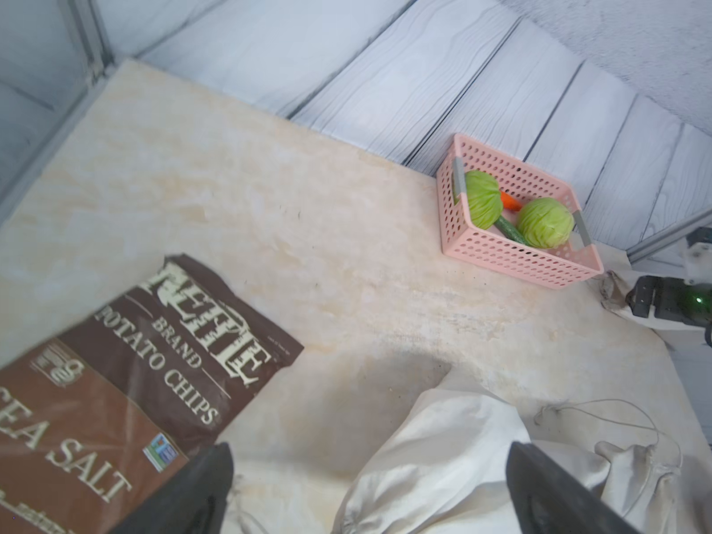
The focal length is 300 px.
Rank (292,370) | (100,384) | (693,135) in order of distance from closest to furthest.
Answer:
(100,384)
(292,370)
(693,135)

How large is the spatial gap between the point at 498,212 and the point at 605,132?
0.249 m

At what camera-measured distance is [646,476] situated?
12.53 inches

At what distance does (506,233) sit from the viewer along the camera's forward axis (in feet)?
1.864

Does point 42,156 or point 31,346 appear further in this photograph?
point 42,156

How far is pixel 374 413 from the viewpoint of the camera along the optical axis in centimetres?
34.1

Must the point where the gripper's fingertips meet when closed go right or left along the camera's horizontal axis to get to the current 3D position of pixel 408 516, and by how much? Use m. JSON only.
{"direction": "right", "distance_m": 0.035}

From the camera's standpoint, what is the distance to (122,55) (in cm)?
42.8

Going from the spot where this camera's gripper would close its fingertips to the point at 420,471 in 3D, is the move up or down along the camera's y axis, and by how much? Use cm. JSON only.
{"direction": "down", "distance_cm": 8.7}

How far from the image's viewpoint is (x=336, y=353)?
357 mm

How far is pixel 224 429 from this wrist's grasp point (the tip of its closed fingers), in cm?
22.5

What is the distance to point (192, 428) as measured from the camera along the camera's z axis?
0.248m

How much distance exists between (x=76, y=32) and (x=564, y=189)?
79.3 cm

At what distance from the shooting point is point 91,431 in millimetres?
218

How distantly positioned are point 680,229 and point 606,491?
2.173ft

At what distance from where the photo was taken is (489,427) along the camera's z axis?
0.256m

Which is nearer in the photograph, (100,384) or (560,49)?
(100,384)

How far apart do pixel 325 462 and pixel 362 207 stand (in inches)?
13.19

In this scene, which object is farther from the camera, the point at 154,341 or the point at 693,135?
the point at 693,135

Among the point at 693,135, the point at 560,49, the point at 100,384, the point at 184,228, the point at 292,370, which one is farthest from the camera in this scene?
the point at 693,135

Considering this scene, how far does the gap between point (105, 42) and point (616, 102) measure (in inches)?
30.12

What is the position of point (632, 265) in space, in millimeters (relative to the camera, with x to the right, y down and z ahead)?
(707, -3, 751)

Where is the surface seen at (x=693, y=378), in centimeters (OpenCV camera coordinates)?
(71.5, 22.0, 60.5)

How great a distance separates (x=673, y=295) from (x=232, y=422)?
0.645 metres

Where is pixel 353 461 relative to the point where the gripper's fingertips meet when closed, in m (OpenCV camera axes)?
(-0.004, 0.140, 0.217)

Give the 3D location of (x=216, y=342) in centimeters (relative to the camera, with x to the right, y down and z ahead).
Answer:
(-13.0, 6.7, 27.8)

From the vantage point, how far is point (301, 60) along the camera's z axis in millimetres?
445
